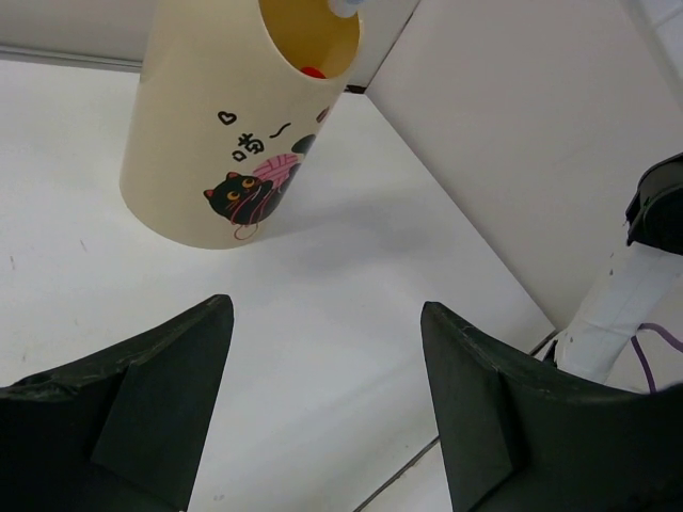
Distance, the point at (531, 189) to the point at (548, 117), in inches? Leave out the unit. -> 5.4
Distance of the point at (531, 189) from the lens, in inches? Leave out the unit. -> 32.8
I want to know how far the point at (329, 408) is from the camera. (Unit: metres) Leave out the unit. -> 0.481
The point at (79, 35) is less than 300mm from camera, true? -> no
